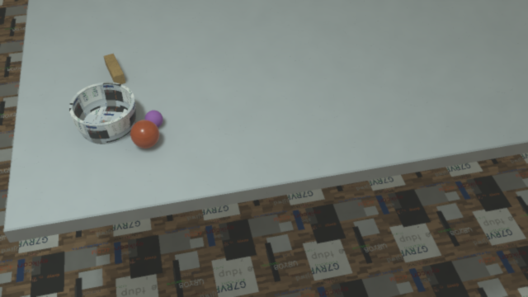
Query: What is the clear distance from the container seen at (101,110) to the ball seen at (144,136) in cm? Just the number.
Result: 1.0
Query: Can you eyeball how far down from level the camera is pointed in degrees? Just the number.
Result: 47
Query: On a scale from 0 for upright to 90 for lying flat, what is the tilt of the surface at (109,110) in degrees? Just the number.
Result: 88
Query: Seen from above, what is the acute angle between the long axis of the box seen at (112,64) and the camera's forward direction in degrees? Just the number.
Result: 26
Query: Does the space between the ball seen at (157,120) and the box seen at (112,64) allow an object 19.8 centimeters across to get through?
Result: No
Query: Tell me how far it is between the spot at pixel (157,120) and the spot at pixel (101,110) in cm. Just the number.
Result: 10.7
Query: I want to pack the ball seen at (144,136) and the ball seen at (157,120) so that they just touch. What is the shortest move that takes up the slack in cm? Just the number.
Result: 0.6
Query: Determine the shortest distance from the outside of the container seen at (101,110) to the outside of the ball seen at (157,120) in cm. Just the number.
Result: 1.4
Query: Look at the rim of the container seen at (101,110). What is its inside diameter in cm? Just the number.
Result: 8.8
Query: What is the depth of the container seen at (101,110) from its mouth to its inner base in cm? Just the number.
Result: 4.2
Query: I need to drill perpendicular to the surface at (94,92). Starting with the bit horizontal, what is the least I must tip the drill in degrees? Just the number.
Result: 3
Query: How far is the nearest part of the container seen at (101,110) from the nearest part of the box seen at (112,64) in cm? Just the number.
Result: 4.5
